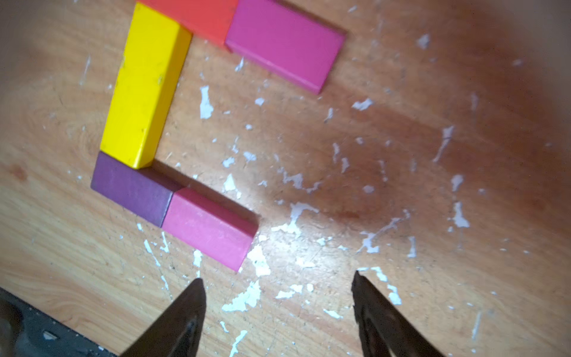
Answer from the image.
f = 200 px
Gripper-to-orange block at column 205, row 16 alignment offset, please. In millimetres, please.

Left: 45 millimetres; up: 113 millimetres

How far forward must the end effector still travel before its fingertips draw level with the yellow block at column 157, row 45 in millimetres?

81 millimetres

55 millimetres forward along the gripper axis — would that still leave it short of the orange block at column 205, row 16? Reply YES or NO.

YES

